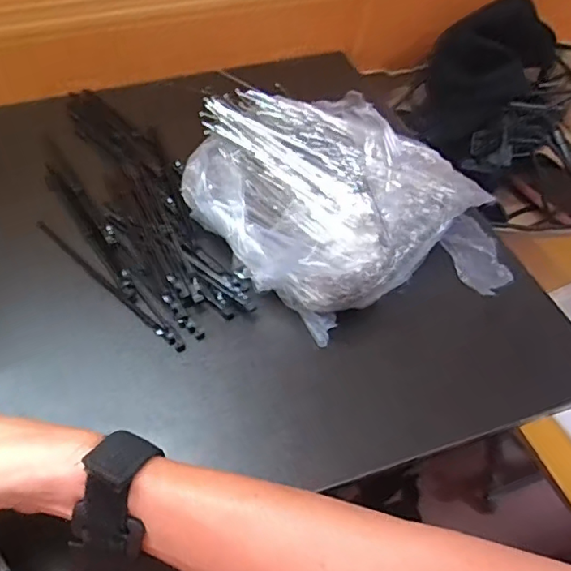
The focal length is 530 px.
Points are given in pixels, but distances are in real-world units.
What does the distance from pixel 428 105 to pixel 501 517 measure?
823 millimetres

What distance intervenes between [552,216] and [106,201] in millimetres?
502

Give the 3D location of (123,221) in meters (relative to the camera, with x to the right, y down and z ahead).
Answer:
(-0.150, -0.057, 0.482)

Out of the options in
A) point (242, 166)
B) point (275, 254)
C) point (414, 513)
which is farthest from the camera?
point (414, 513)

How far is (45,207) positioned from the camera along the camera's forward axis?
22.82 inches

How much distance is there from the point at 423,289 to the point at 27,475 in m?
0.389

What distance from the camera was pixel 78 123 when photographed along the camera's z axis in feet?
1.877

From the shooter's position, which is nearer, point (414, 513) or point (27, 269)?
point (27, 269)

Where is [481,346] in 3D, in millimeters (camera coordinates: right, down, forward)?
(174, 58, 506)

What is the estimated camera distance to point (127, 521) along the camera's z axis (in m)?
0.230

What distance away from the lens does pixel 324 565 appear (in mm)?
211

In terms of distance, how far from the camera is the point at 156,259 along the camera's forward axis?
1.489ft

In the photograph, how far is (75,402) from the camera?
37.9cm

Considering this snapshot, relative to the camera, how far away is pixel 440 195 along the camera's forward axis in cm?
48.7

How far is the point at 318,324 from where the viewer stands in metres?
0.441

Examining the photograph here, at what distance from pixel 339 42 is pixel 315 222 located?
0.427 metres

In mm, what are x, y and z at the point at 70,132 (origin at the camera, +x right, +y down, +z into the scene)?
(-233, -164, 569)

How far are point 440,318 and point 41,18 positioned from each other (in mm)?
496

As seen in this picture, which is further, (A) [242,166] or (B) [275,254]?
(A) [242,166]

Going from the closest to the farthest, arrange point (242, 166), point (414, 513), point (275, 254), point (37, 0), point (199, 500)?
1. point (199, 500)
2. point (275, 254)
3. point (242, 166)
4. point (37, 0)
5. point (414, 513)

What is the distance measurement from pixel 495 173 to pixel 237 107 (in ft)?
0.984

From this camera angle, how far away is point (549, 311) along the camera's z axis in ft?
1.599

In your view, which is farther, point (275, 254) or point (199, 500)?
point (275, 254)
